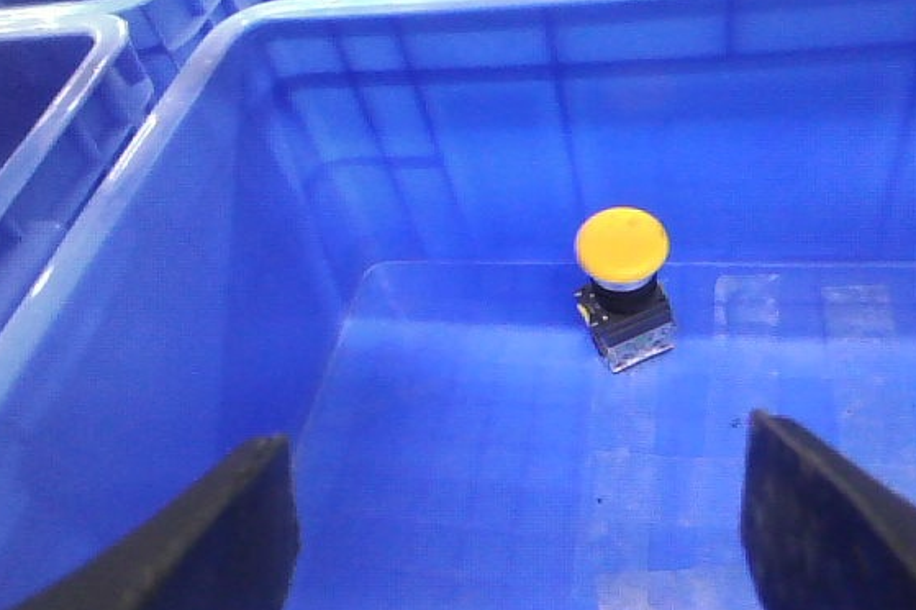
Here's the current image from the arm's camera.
Question: what's the in-plane offset to the blue box at (68, 91) from the tool tip's line
Answer: Left: 6.7 inches / up: 0.9 inches

Question: Quick check: fingertips to the yellow button at (621, 243), along the approach axis, how far?
Answer: About 7.8 inches

Question: How deep is the blue box at (68, 91) relative to the fingertips, in the gripper's pointing direction?
Answer: About 8.8 inches

Question: Is the yellow button at (621, 243) on the gripper's right or left side?
Answer: Right

Question: How far to go forward till I'm level with the blue crate at (321, 254)?
Answer: About 10.7 inches

